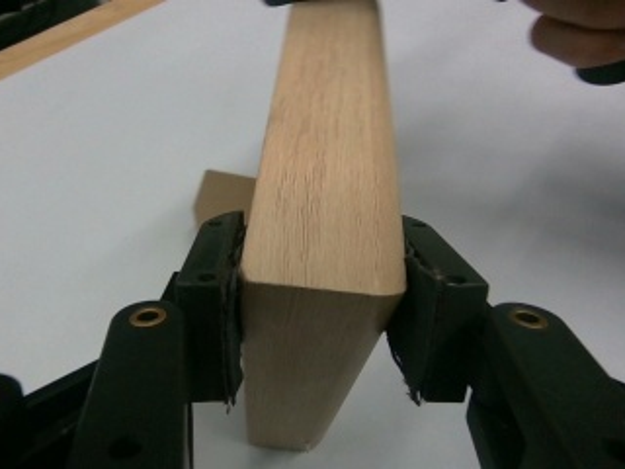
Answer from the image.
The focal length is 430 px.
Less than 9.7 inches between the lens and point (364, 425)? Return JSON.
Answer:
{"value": true}
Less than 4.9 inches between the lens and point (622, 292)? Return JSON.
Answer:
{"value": false}
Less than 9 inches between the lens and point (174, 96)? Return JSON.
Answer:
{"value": false}
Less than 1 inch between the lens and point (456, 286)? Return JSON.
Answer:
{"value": false}
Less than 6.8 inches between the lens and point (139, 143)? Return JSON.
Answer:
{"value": false}
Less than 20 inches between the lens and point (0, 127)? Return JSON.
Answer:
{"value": true}
